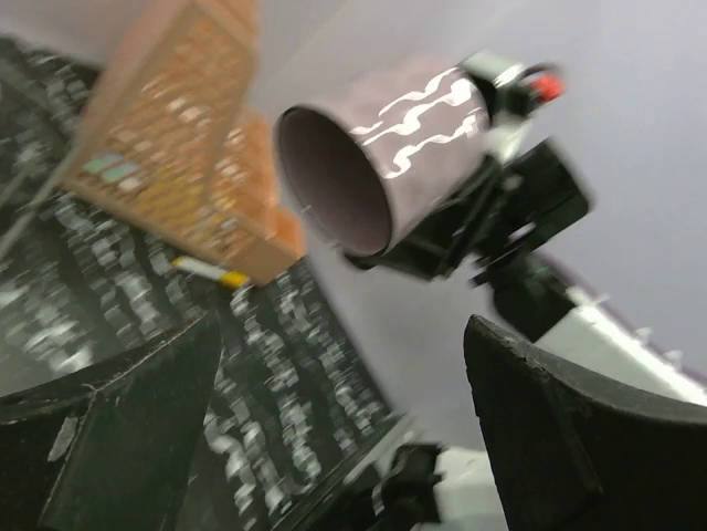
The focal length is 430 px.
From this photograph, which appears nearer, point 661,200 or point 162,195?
point 162,195

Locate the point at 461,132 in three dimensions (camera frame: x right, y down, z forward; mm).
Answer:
(59, -69, 219)

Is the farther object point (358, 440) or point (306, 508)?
point (358, 440)

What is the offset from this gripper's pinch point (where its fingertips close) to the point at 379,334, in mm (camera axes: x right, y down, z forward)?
(68, 109, 692)

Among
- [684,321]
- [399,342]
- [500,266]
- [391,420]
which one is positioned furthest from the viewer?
[399,342]

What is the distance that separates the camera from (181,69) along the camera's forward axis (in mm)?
429

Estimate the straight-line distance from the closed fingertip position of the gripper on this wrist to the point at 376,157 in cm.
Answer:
7.7

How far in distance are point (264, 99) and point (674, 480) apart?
100.7 centimetres

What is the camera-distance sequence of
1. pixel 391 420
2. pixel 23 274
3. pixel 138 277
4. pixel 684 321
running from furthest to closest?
pixel 391 420
pixel 684 321
pixel 138 277
pixel 23 274

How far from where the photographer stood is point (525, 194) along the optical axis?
0.357 meters

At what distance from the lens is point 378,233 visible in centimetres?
23.9

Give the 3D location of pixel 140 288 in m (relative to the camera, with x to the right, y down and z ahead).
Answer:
(-0.240, 0.023, 0.504)

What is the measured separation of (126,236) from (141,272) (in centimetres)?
5.3

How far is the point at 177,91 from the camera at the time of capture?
1.458ft

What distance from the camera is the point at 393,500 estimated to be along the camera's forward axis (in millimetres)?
497

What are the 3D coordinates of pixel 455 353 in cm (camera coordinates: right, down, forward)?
(19.7, 15.2, 77.4)

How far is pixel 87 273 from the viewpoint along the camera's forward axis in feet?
1.510

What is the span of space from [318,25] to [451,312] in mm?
630

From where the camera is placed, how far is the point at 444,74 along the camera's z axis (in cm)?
21.9

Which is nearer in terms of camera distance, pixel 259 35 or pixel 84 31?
pixel 84 31

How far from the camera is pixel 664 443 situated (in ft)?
0.180

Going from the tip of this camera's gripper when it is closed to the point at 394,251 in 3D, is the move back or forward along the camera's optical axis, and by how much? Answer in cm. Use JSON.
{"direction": "forward", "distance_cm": 13.8}

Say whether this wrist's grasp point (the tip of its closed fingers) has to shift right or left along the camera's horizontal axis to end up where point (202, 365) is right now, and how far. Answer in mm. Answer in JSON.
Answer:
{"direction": "left", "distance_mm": 42}

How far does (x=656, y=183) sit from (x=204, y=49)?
2.027 feet

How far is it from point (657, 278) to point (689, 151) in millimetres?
179

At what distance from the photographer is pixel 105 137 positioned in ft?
1.534

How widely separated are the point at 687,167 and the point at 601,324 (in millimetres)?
382
